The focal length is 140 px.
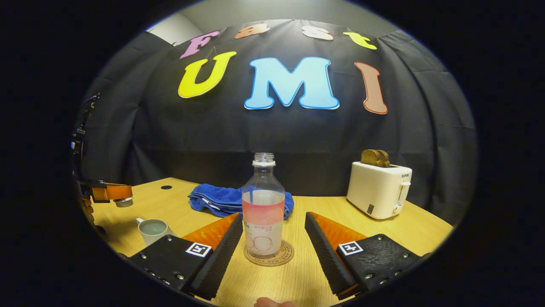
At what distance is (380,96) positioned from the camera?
0.409m

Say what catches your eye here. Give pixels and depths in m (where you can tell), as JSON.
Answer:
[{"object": "wooden table", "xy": [298, 277]}, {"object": "teapot lid", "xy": [124, 201]}, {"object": "round coaster", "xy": [287, 253], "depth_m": 0.181}]

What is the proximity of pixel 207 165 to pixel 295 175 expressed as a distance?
1.248 ft

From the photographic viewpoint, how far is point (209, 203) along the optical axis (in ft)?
1.096

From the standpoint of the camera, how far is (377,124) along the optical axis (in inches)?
16.65

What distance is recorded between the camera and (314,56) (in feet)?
1.454

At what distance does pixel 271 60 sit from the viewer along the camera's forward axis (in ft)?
1.559

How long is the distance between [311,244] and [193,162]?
2.000 feet

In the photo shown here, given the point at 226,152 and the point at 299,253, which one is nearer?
the point at 299,253

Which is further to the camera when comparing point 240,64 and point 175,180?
point 175,180

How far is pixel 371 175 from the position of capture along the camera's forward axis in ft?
0.992

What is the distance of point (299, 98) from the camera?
468 millimetres

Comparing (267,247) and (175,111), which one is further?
(175,111)

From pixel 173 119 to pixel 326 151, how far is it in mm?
797

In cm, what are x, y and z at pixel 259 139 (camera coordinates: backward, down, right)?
(-50.5, -7.3, -5.2)

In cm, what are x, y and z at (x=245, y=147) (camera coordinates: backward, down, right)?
(-51.8, -4.0, -11.0)

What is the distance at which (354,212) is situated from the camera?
12.77 inches

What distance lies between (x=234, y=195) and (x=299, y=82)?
1.712ft
